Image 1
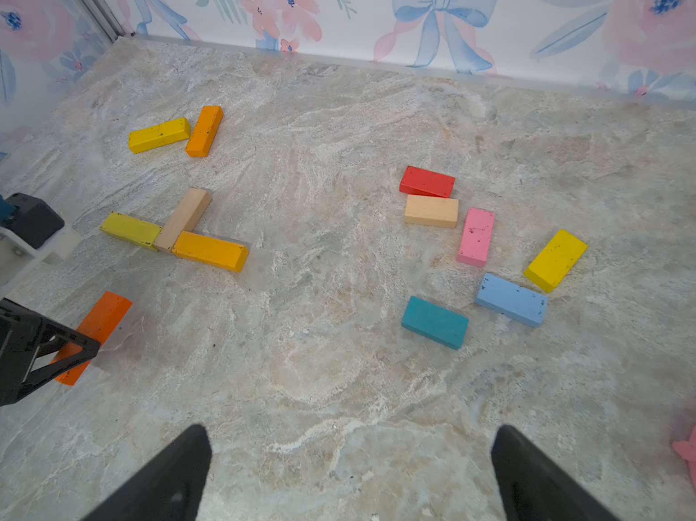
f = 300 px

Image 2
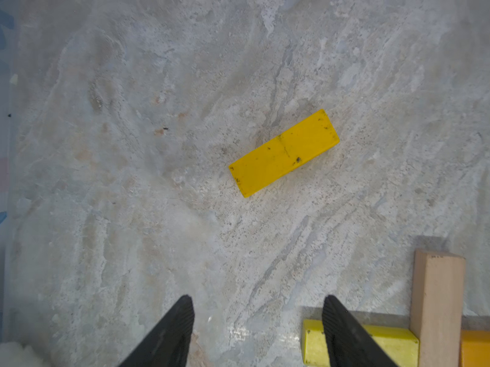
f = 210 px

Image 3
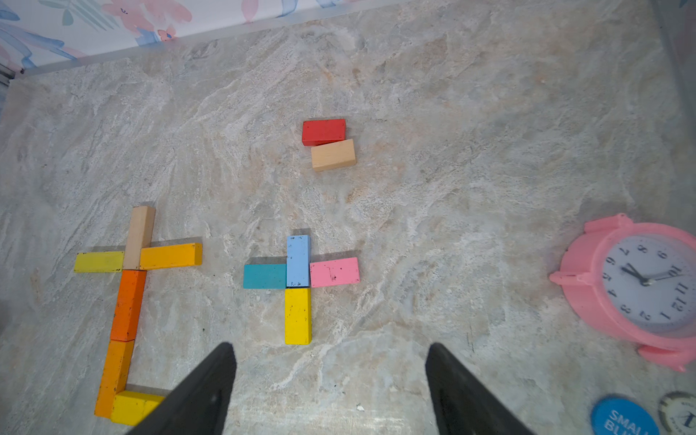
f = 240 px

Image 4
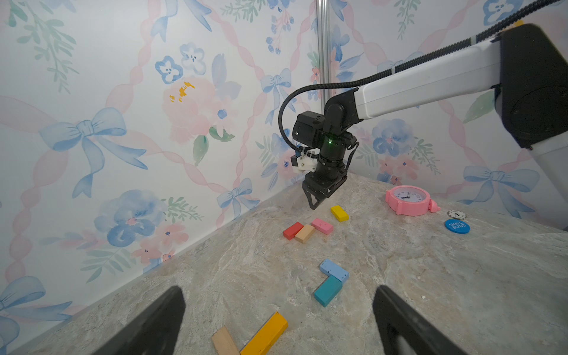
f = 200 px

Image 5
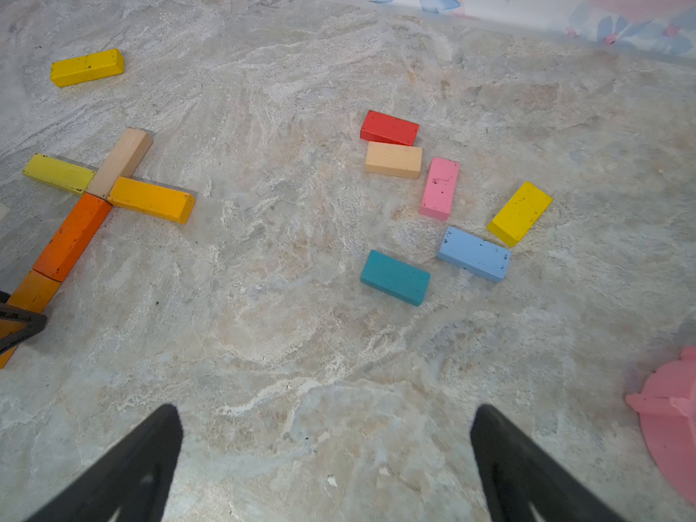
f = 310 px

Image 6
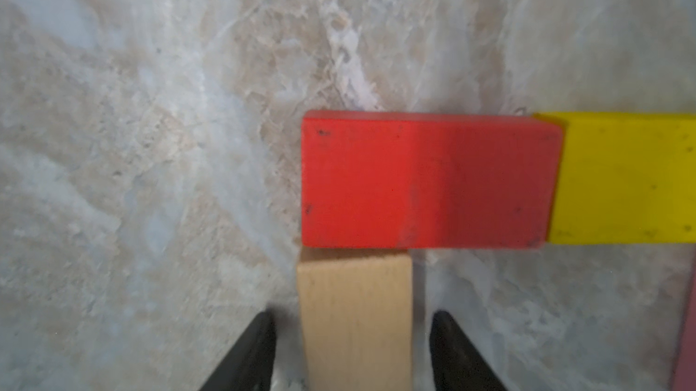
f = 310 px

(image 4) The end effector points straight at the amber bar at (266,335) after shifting 2.5 cm to the left and 30.6 cm down.
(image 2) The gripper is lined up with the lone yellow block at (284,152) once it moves 2.0 cm to the right and 3.5 cm up.
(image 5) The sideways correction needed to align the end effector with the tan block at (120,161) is 24.2 cm to the left.
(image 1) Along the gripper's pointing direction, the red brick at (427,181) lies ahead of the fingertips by 31.6 cm.
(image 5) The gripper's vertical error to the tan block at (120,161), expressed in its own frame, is 0.8 cm up.
